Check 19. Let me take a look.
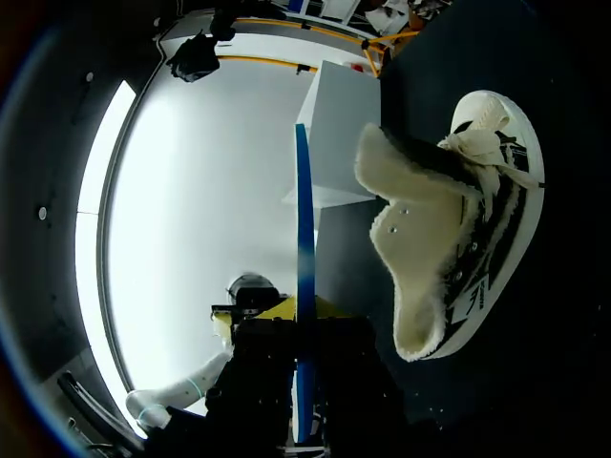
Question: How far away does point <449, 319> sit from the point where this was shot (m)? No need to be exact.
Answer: 0.1

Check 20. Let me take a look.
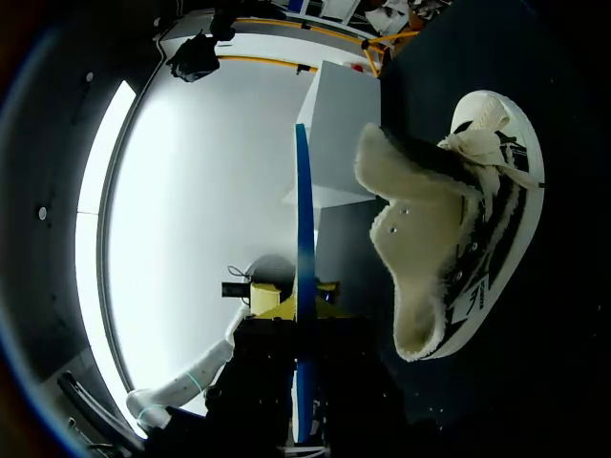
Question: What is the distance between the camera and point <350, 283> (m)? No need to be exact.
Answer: 0.4

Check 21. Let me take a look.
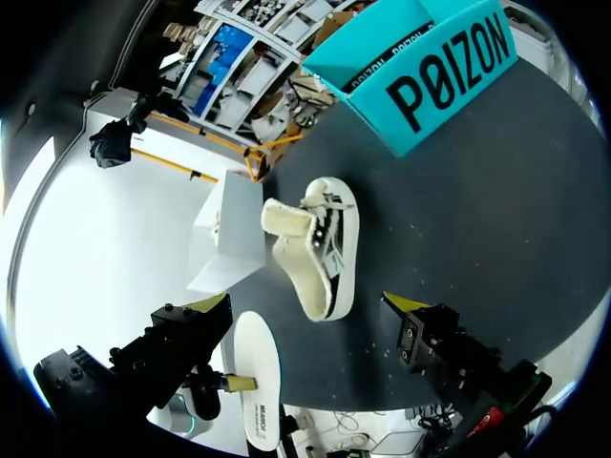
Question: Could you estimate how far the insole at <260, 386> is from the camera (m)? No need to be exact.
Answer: 0.2

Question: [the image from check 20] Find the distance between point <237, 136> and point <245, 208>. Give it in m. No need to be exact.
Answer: 0.6

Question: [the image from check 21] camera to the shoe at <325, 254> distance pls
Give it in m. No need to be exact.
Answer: 0.3

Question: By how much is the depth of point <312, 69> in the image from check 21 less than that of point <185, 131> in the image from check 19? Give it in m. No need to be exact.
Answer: 1.0

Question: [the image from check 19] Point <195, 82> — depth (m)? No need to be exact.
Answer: 1.4

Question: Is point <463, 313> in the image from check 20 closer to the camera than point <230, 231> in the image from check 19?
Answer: yes

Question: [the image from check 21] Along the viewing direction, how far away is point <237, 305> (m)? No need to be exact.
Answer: 0.6

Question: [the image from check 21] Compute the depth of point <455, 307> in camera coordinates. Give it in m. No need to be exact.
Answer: 0.2

